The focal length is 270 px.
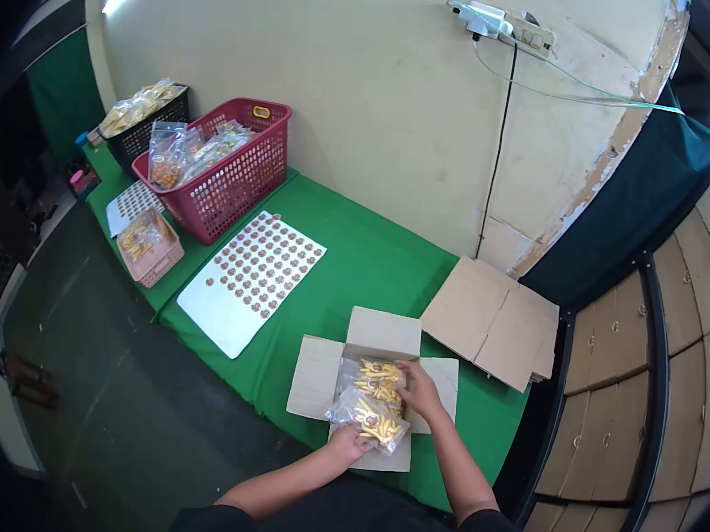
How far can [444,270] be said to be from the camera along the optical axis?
89.9cm

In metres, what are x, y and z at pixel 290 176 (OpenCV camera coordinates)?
(-0.274, -0.372, 1.079)

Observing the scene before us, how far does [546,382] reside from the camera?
65.4 centimetres

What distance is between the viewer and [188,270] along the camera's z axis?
0.825m

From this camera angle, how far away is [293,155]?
1.073 m

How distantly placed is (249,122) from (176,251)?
24.78 inches

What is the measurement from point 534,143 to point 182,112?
1611 mm

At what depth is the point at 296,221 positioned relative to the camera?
0.973 meters

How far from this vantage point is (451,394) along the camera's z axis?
0.591 metres

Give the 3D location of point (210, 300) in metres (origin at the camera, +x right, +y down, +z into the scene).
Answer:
(-0.466, 0.114, 0.787)

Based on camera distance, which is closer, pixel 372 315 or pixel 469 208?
pixel 372 315

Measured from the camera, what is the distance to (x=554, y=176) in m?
0.529

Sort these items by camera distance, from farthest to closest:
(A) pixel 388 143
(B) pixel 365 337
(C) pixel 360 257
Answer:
(C) pixel 360 257 > (A) pixel 388 143 > (B) pixel 365 337

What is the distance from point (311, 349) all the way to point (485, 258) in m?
0.649

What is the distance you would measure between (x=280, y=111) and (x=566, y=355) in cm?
130.5

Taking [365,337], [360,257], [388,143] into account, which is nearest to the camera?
[365,337]

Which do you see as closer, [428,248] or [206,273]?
[206,273]

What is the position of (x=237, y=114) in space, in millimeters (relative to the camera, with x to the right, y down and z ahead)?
(-525, -651, 974)

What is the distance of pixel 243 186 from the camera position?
2.763 feet

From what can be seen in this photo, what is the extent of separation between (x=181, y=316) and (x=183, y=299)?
60 millimetres

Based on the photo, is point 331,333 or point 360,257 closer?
point 331,333

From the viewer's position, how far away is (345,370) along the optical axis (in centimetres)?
65.6

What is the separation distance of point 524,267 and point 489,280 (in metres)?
0.145
